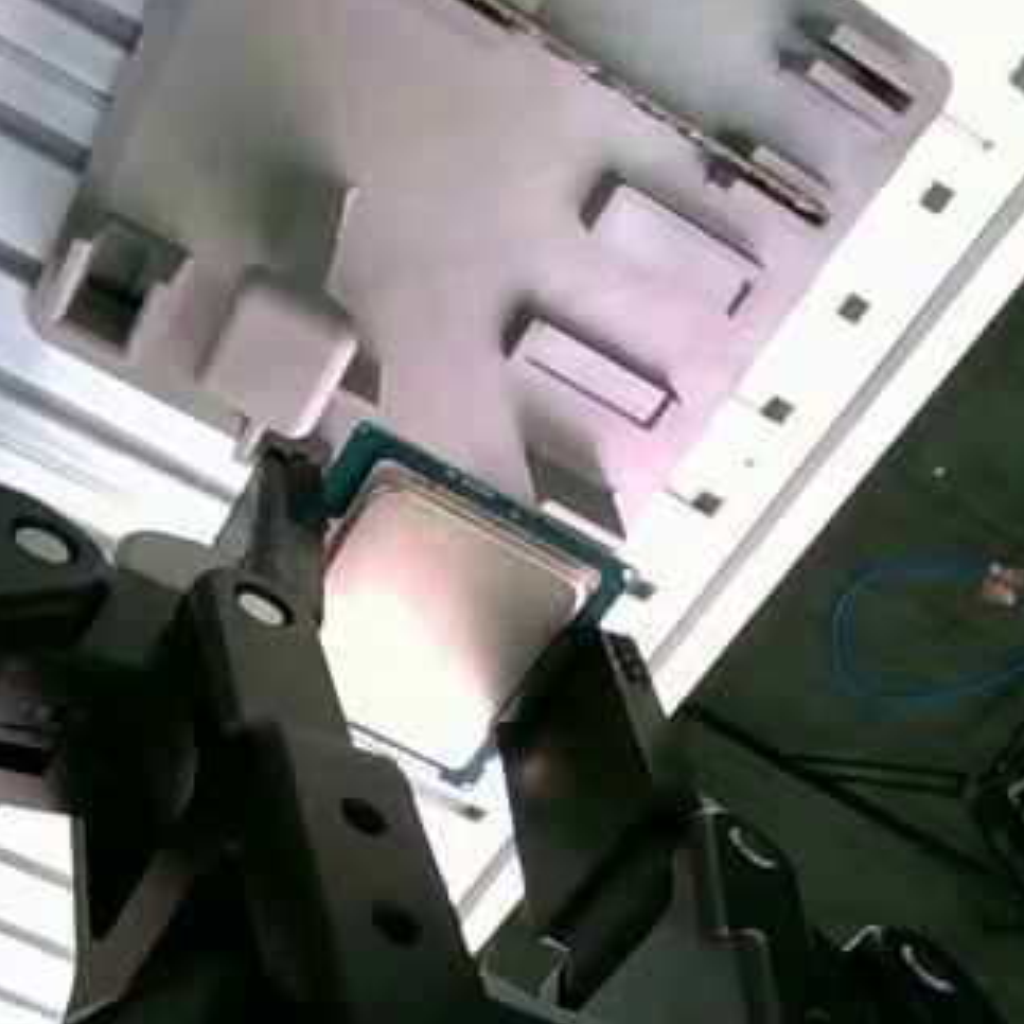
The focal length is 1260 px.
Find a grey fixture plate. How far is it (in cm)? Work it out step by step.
Location: (561, 284)
Opposite edges: (142, 49), (795, 299)
Apparent size = sqrt((795 - 142)^2 + (299 - 49)^2) = 699 px
Real size ≈ 21.6 cm
Depth = focal length * real size / apparent size = 1260 * 21.6 / 699 = 38.9 cm
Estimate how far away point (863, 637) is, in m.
1.437
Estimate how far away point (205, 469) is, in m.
0.447
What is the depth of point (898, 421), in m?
0.429
